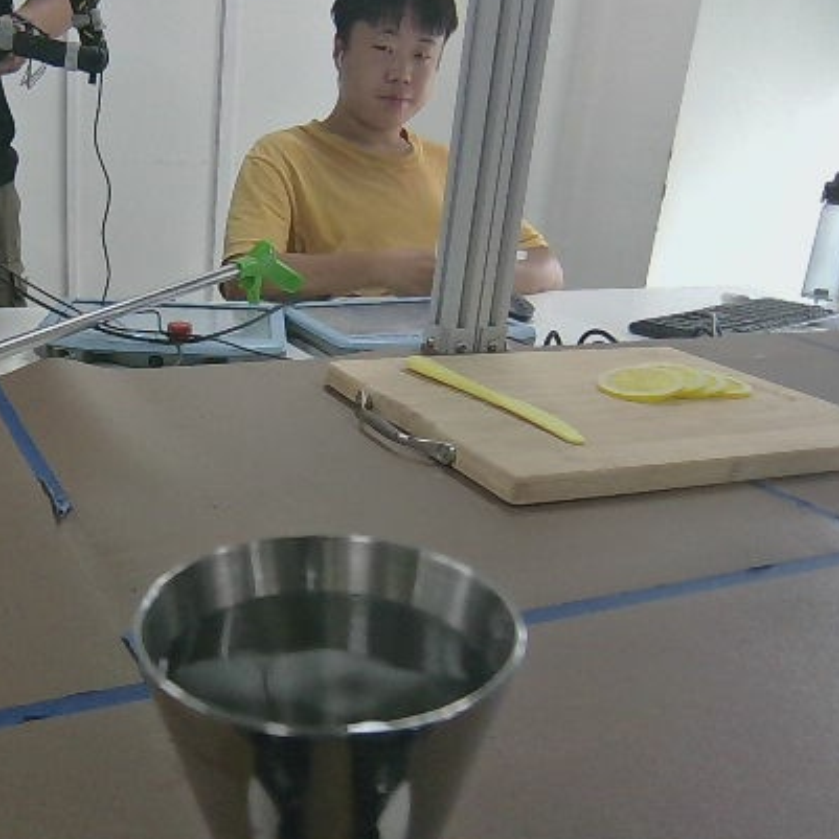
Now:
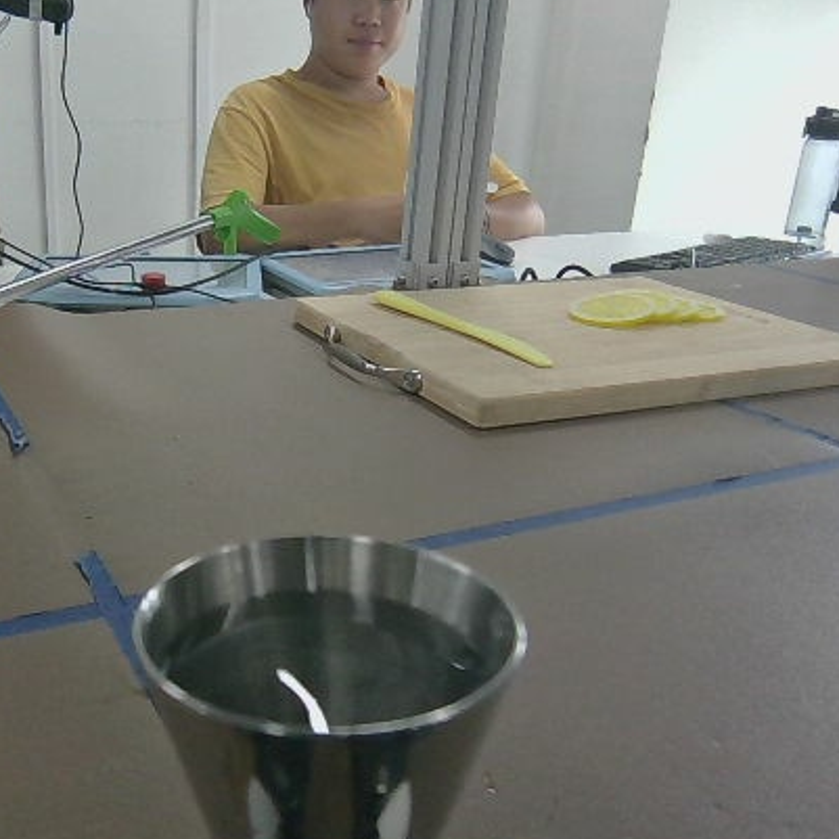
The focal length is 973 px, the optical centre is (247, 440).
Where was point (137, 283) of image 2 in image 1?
[163, 331]
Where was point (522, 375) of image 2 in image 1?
[554, 451]
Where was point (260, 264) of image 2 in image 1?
[283, 314]
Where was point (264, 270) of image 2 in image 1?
[287, 320]
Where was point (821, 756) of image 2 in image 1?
out of view
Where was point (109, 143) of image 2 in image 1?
[132, 183]
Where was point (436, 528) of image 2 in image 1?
hidden
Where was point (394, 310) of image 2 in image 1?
[425, 377]
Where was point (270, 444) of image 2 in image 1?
[308, 516]
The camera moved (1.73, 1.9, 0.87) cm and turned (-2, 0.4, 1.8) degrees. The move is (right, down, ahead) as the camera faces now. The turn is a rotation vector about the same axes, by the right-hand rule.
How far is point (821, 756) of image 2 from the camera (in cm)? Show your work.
Same point in image 1: out of view, so can't triangulate
Depth ≈ 28.0 cm
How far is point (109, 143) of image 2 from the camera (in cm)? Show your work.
Same point in image 1: (132, 183)
Lens distortion: small
With the camera's turn undone = (132, 183) rotated by (2, -0.4, -1.8) degrees = (115, 150)
Parallax in y = 150 − 143 = 7 px, too small to triangulate
Depth ≈ 256.4 cm
